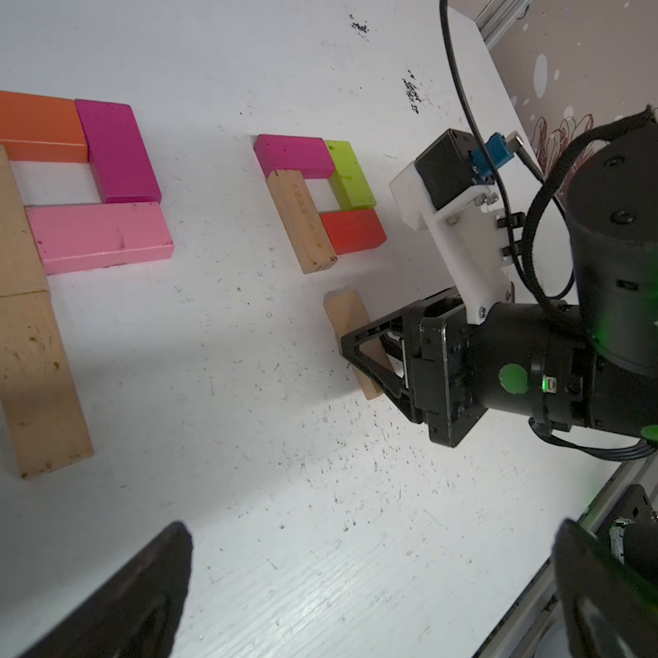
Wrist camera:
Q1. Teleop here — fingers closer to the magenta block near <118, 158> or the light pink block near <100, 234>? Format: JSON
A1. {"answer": "light pink block"}

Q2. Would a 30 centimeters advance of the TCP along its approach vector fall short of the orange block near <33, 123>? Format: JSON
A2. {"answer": false}

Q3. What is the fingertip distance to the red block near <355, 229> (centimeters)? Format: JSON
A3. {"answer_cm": 24.6}

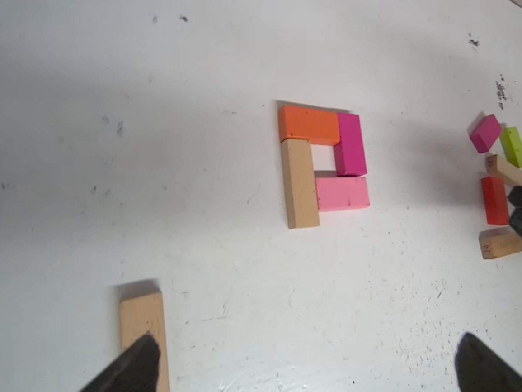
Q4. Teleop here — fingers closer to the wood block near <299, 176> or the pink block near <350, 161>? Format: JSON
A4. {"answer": "wood block"}

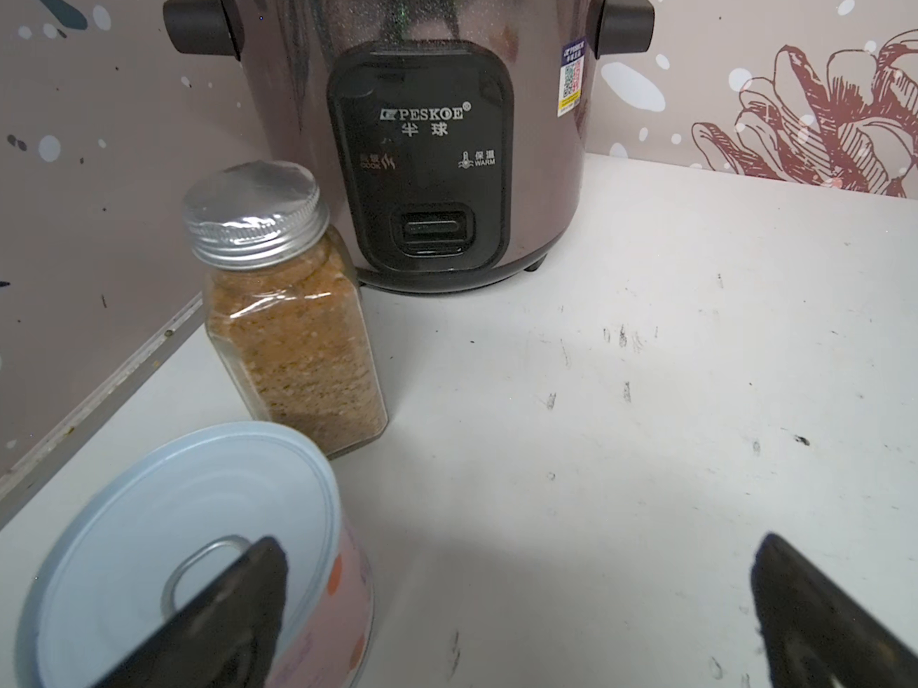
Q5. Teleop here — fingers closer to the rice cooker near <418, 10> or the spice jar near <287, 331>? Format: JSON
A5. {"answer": "spice jar"}

